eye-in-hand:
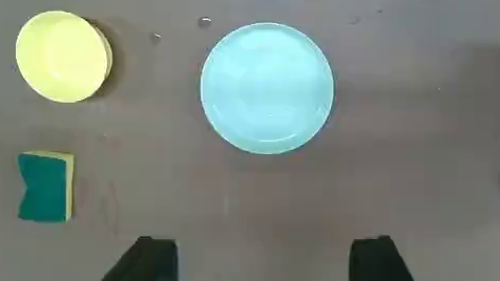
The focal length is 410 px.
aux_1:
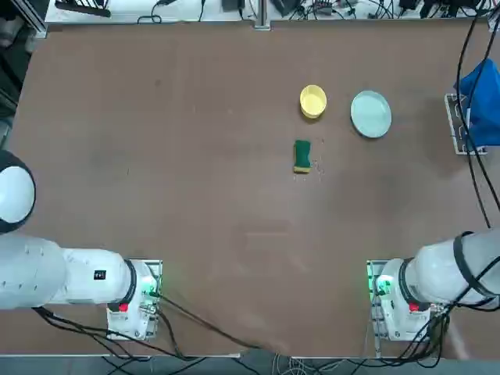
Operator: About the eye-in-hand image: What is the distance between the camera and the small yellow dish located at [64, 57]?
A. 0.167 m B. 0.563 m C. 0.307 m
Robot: B
